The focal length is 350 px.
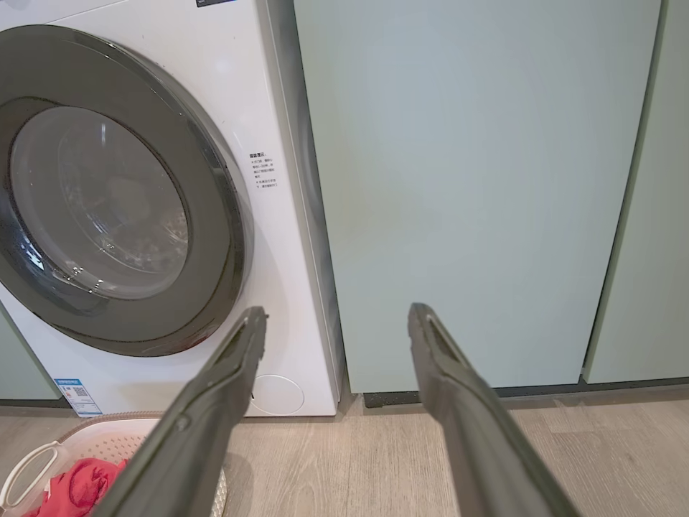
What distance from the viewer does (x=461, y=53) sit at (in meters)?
0.411

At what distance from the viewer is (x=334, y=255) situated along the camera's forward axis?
530 mm

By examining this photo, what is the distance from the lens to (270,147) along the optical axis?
18.01 inches

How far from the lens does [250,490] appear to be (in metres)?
0.594

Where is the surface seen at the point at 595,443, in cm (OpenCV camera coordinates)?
(43.9, 32.4, 61.0)

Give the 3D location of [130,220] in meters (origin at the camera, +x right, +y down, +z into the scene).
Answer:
(-0.338, -0.059, 0.541)

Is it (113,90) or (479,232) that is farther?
(479,232)

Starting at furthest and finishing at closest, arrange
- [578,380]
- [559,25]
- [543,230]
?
[578,380]
[543,230]
[559,25]

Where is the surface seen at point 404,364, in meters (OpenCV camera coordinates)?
(0.107, 0.189, 0.626)

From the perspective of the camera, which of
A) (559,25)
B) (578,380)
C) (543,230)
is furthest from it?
(578,380)

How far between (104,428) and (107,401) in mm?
164

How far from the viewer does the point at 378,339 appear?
0.600 metres

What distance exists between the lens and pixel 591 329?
57.9 cm

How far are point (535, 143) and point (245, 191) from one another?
390mm

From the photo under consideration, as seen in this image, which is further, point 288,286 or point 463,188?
point 288,286

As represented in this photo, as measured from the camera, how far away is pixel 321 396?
0.665 m

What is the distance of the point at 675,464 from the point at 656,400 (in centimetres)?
14.6

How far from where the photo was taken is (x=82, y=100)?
42.5 cm

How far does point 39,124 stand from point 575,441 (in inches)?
39.63

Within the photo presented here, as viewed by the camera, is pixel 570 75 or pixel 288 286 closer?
pixel 570 75

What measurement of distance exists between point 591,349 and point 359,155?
51.2cm

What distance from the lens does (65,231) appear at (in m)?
0.563

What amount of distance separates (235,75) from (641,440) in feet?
2.840
